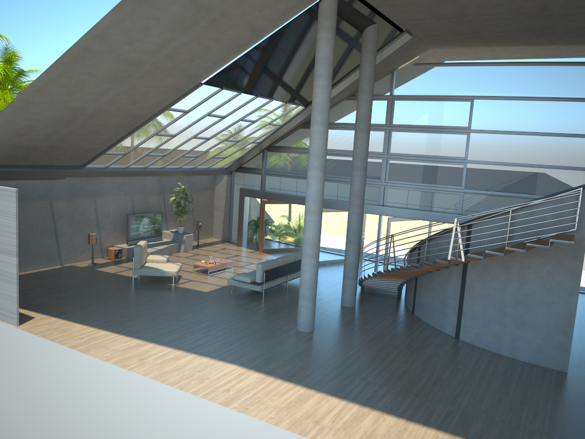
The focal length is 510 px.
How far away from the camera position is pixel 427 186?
51.4 ft

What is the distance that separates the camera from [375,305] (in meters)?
13.2

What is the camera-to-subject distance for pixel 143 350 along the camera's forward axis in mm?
9374

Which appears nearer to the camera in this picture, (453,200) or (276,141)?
(453,200)

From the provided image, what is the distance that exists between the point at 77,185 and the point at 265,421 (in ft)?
35.7

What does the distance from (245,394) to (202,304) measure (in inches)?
183

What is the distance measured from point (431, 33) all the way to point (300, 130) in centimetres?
599

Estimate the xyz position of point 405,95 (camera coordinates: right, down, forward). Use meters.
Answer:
(3.51, -3.83, 15.68)

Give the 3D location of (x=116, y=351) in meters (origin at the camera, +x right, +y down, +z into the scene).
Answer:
(-3.21, 2.41, 9.27)

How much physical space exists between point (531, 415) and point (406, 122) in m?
9.97

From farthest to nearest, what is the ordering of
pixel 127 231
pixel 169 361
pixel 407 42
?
pixel 127 231, pixel 407 42, pixel 169 361

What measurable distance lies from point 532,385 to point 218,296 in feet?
24.5

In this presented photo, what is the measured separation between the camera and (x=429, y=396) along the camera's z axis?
8.28 metres

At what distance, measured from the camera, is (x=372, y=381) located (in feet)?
28.6

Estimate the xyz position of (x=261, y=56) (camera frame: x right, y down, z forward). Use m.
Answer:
(-0.69, -3.68, 11.44)

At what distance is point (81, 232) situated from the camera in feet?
51.3

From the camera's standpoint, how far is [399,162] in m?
16.0

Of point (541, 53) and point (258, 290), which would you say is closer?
point (258, 290)

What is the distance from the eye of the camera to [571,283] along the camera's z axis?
945cm

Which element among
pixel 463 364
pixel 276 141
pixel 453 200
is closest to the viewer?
pixel 463 364

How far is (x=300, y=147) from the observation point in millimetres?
17988

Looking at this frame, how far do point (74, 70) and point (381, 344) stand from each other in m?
7.98

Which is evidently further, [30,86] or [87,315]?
[87,315]
